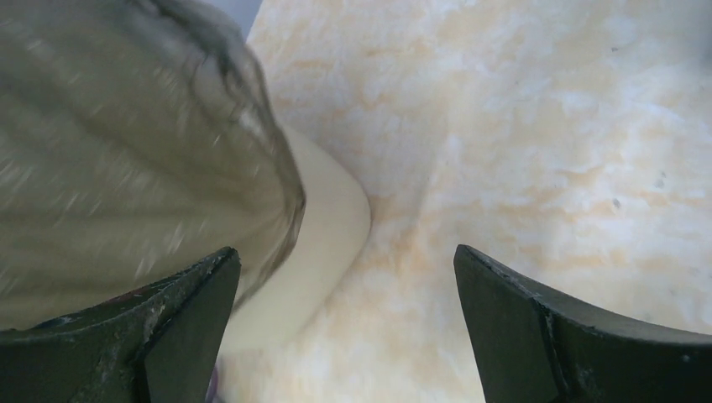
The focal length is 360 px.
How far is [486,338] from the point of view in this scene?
11.5 centimetres

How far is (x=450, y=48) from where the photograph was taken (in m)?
0.324

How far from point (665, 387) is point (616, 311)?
0.639 feet

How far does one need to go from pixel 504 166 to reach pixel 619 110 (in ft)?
0.259

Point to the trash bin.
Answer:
(326, 242)

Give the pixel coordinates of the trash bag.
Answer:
(126, 143)

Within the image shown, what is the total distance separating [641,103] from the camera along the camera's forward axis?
0.756ft

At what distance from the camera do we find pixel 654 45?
235 mm

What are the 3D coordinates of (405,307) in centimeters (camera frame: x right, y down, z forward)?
(3.8, 8.2, 28.5)

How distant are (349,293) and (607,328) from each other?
26.0cm

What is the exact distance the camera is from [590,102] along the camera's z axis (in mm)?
247

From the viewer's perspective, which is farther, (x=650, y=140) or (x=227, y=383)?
(x=227, y=383)

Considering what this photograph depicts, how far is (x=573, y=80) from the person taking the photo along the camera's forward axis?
25.8 centimetres

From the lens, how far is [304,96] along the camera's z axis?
0.420 metres

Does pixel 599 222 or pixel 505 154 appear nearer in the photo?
pixel 599 222

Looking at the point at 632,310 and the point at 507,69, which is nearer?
the point at 632,310

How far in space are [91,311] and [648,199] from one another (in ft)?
0.897

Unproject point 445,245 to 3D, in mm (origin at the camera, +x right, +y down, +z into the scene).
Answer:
(68, 32, 279)

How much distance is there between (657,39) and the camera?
0.234 metres
